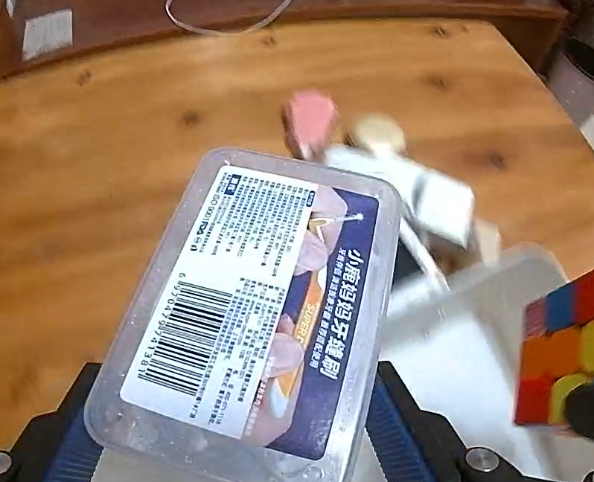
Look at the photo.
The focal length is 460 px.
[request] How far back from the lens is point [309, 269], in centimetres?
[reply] Maybe 10.0 cm.
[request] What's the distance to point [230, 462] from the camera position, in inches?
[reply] Roughly 3.2 in from the viewpoint.
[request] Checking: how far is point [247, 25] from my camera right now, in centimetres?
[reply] Around 98.2 cm.
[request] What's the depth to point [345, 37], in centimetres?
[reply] It's roughly 49.0 cm from the lens.
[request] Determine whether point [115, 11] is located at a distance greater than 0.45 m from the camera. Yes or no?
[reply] yes
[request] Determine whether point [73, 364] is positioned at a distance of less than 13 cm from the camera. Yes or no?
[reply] no
